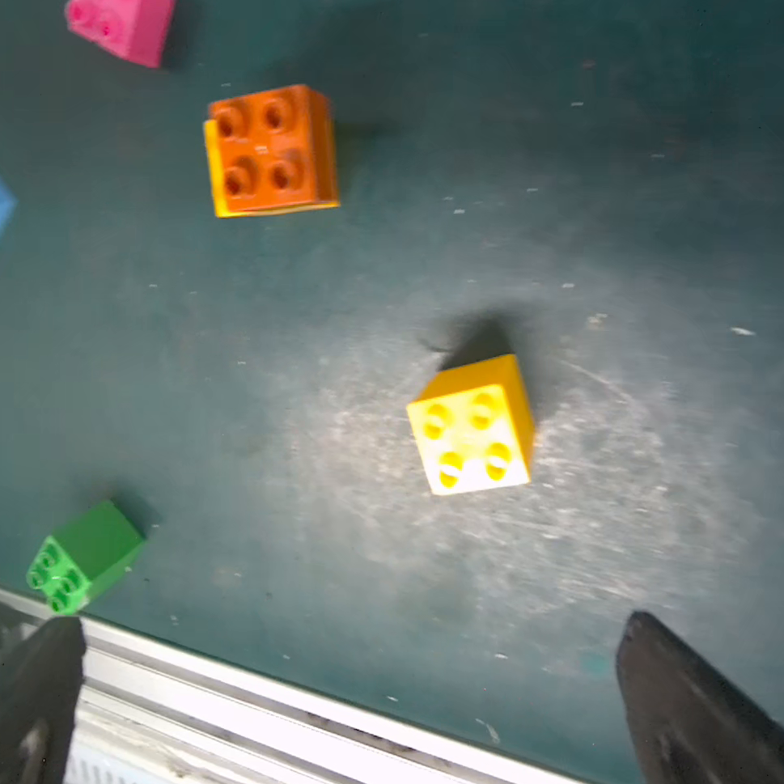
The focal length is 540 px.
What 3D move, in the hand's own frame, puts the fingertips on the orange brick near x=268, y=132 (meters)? It's 0.022 m to the left, 0.067 m up and 0.108 m forward in the gripper's frame.
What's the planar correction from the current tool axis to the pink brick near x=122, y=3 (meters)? The alignment correction needed for the pink brick near x=122, y=3 in the gripper's own frame is 0.089 m to the left and 0.104 m up.
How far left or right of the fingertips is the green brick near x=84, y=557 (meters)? Close to 0.131 m to the left.
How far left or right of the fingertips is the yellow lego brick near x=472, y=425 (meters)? Close to 0.043 m to the right.
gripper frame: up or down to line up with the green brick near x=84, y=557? To aim directly at the green brick near x=84, y=557, the end effector must shift, in its own frame, down.
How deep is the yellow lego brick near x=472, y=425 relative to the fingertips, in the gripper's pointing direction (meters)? Around 0.084 m to go.
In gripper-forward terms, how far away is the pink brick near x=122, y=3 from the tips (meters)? The pink brick near x=122, y=3: 0.192 m.
